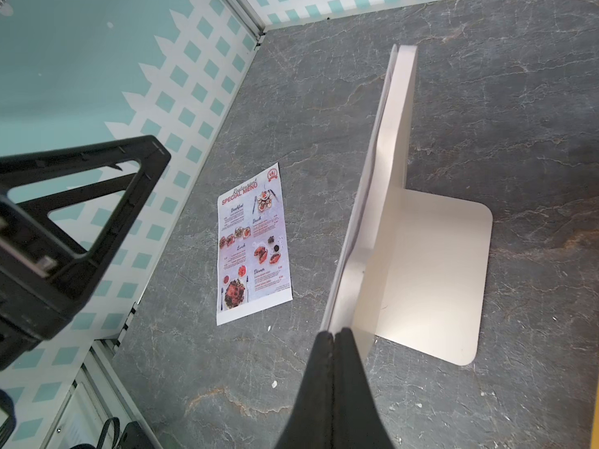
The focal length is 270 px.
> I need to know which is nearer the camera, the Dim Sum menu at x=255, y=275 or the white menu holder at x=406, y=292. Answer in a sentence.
That would be the white menu holder.
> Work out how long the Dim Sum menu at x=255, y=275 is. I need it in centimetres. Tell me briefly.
close to 20.6 centimetres
